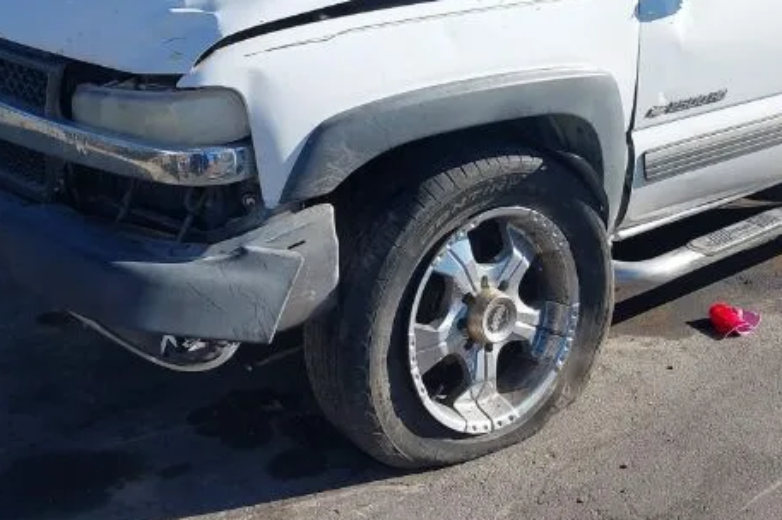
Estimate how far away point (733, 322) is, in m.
4.516
